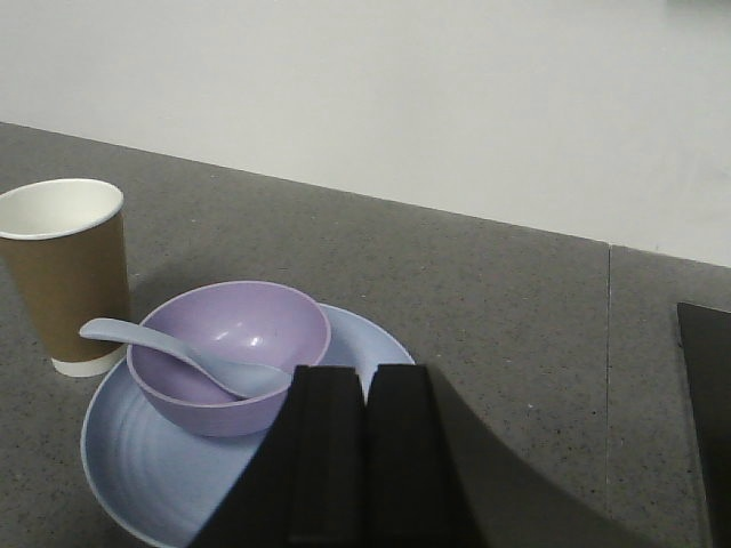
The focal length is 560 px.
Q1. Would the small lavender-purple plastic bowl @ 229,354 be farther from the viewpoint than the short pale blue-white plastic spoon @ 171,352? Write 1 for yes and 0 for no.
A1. 1

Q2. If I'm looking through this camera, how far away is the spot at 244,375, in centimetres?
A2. Approx. 41.5 cm

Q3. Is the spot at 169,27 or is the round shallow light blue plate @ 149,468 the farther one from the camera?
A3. The spot at 169,27

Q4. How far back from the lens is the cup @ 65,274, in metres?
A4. Approx. 0.379 m

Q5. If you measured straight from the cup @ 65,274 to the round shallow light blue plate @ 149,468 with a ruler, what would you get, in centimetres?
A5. Approx. 13.9 cm

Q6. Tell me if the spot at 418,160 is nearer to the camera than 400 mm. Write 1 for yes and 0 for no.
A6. 0

